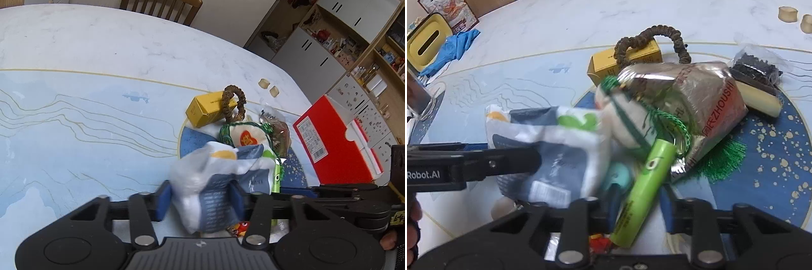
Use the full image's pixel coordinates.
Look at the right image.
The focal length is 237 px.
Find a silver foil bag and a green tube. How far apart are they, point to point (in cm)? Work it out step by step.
Silver foil bag: pixel (697, 105), depth: about 16.2 cm
Green tube: pixel (646, 190), depth: about 14.0 cm
Offset across the image: about 6.6 cm
Depth offset = 16.2 - 14.0 = 2.2 cm
Straight-line distance = sqrt(offset across the image^2 + depth offset^2) = sqrt(6.6^2 + 2.2^2) = 7.0 cm
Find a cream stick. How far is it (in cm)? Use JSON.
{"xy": [760, 100], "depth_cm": 18.1}
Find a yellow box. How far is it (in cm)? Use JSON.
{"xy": [612, 65], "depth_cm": 22.7}
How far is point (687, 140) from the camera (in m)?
0.166
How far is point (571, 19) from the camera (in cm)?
37.7
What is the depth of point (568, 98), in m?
0.261
